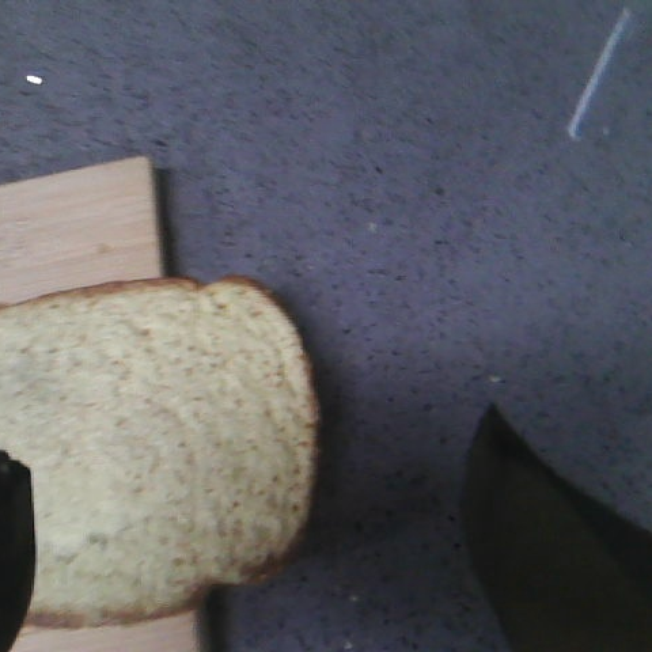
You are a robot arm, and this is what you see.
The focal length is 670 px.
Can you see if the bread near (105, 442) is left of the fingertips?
Yes
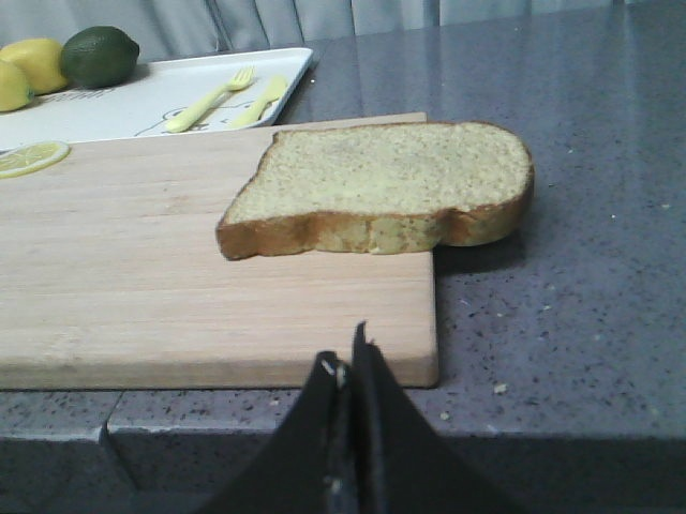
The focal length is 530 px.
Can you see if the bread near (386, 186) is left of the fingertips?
No
